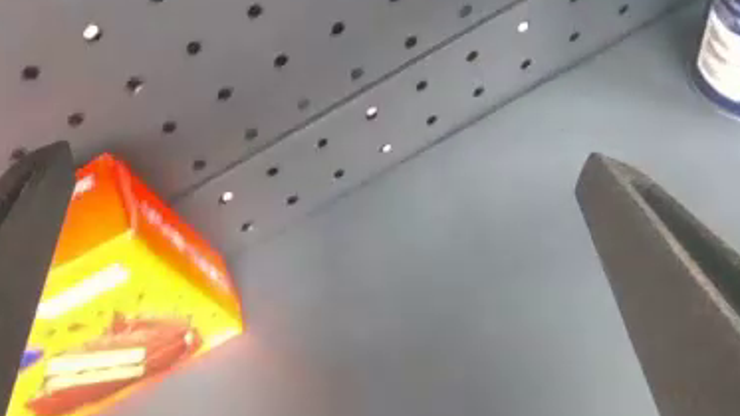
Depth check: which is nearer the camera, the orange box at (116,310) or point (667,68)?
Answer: The orange box at (116,310)
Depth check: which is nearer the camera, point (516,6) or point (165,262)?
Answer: Point (165,262)
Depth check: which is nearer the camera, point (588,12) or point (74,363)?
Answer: Point (74,363)
